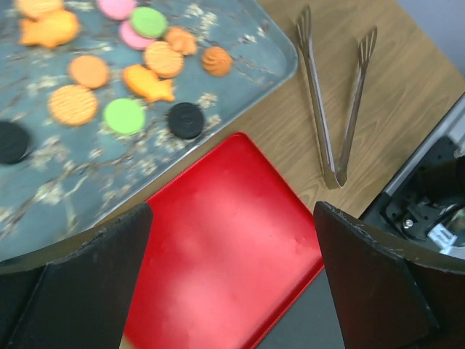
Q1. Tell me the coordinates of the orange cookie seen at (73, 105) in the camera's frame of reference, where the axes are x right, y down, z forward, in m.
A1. [-0.178, -0.079, 0.312]

